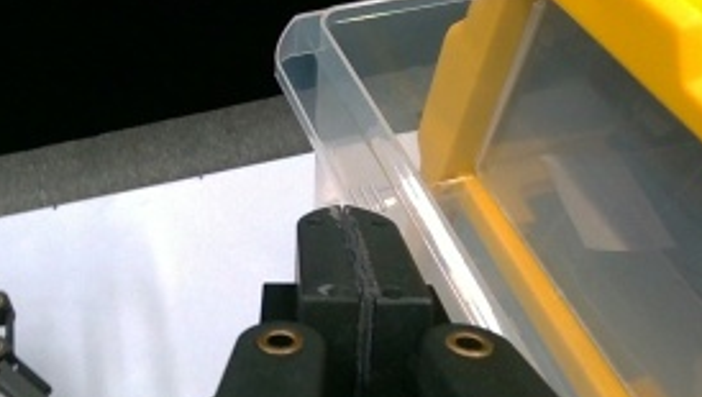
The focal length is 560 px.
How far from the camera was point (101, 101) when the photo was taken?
3.710 ft

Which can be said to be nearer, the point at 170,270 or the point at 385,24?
the point at 385,24

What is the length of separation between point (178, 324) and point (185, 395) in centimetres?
5.4

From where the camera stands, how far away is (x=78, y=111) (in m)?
1.132

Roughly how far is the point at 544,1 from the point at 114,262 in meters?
0.367

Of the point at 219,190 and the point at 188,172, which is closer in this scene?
the point at 219,190

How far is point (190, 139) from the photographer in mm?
1303

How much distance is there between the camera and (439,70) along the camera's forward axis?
0.180 meters

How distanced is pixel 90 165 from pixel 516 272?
3.993 feet

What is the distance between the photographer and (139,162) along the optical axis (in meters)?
1.245

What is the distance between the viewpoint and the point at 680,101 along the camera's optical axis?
11.8 cm

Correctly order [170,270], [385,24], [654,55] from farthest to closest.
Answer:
[170,270]
[385,24]
[654,55]

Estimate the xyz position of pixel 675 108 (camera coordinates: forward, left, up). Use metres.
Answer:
(0.120, -0.064, 0.018)

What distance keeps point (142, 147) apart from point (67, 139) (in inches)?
6.47

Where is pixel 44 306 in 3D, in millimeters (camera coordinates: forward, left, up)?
(390, 228, -80)

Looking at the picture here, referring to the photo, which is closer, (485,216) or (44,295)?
(485,216)

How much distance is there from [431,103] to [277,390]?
144 mm

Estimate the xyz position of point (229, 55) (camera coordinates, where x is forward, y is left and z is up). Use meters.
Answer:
(1.151, 0.256, 0.300)

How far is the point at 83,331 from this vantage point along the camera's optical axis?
1.256 ft

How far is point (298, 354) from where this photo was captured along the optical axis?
0.068 metres

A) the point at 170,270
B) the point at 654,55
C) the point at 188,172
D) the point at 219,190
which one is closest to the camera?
the point at 654,55

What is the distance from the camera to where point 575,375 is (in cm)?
18.1

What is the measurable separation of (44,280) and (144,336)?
0.095 meters
